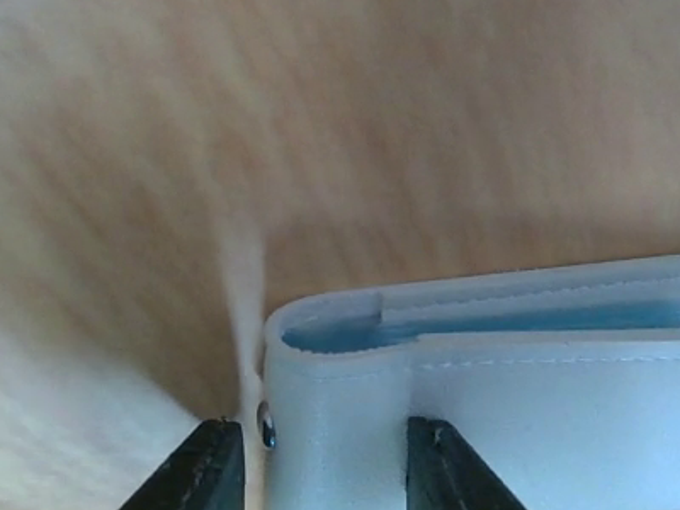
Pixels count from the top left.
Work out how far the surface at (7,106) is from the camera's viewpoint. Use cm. 7.2 cm.
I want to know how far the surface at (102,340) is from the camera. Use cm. 9.0 cm.
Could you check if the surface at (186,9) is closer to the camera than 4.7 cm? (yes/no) No.
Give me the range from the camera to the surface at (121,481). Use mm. 103 mm.
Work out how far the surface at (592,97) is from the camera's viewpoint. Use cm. 8.9 cm.
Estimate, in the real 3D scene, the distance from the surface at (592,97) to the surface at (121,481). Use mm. 89 mm.
